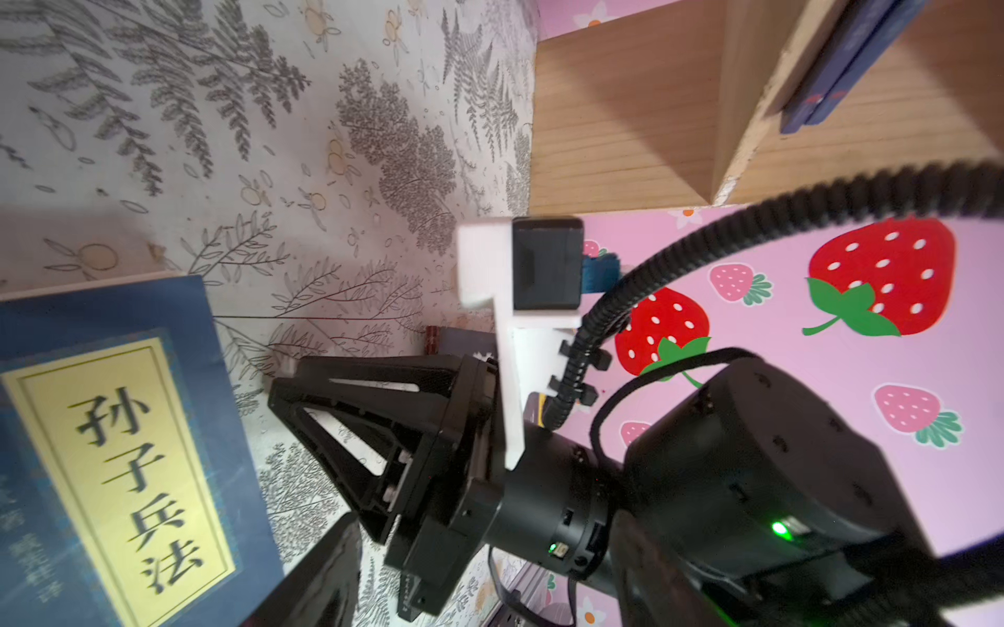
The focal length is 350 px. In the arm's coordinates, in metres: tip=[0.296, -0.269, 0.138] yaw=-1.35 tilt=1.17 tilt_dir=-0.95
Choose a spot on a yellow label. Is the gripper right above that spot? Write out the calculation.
Yellow label: at (95, 403)
Spot straight below the gripper: (222, 443)
Offset right in the image ≈ -0.035 m
Offset up in the image ≈ 0.026 m
Image right, in the arm's axes = (cos(yaw), sin(yaw)) = (cos(-1.35), sin(-1.35)) = (0.219, -0.976)
Image up, in the arm's axes = (-sin(yaw), cos(yaw)) = (0.976, 0.219)
Move = offset right × image right + offset up × image up = -0.035 × (0.219, -0.976) + 0.026 × (0.976, 0.219) = (0.018, 0.040) m
Target = tip + move = (0.296, -0.269) + (0.018, 0.040) = (0.314, -0.229) m
Distance to move = √(0.018² + 0.040²) = 0.044 m
Lined up (within 0.02 m)? 0.044 ≥ 0.02, so no
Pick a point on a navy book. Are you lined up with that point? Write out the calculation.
Navy book: at (137, 541)
Spot straight below the gripper: (222, 443)
Offset right in the image ≈ -0.030 m
Offset up in the image ≈ -0.022 m
Image right, in the arm's axes = (cos(yaw), sin(yaw)) = (cos(-1.35), sin(-1.35)) = (0.219, -0.976)
Image up, in the arm's axes = (-sin(yaw), cos(yaw)) = (0.976, 0.219)
Move = offset right × image right + offset up × image up = -0.030 × (0.219, -0.976) + (-0.022) × (0.976, 0.219) = (-0.028, 0.024) m
Target = tip + move = (0.296, -0.269) + (-0.028, 0.024) = (0.268, -0.245) m
Distance to move = √((-0.028)² + 0.024²) = 0.037 m
Lined up (within 0.02 m)? 0.037 ≥ 0.02, so no
